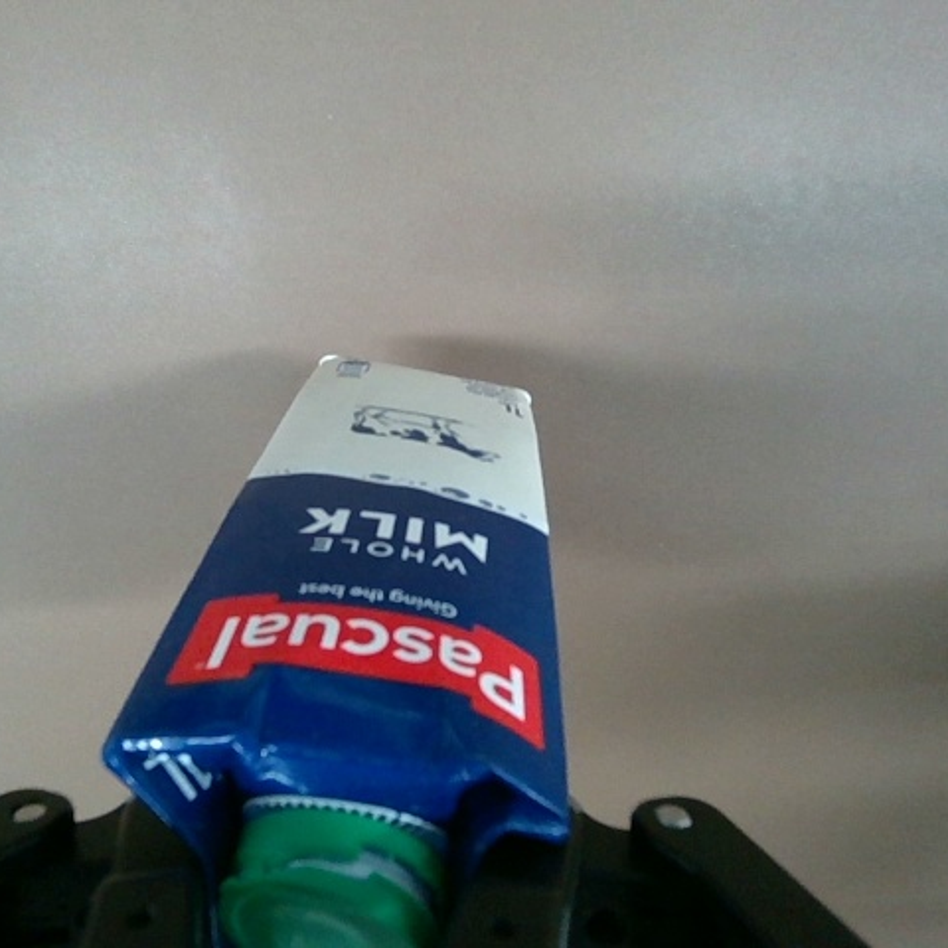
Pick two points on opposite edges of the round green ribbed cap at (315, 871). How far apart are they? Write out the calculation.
True span ~ 2.7 cm
Opposite edges: (236, 871), (443, 871)
Span in pixels = 443 - 236 = 207 px
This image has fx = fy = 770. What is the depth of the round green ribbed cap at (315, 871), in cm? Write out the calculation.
Depth = focal length * true span / span in pixels = 770 * 2.7 / 207 = 10.0 cm
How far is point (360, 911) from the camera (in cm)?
9.3
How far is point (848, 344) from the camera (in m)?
0.34
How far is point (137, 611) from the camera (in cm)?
38.4
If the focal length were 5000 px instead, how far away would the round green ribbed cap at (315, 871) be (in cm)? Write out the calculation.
Depth = focal length * true span / span in pixels = 5000 * 2.7 / 207 = 65.2 cm
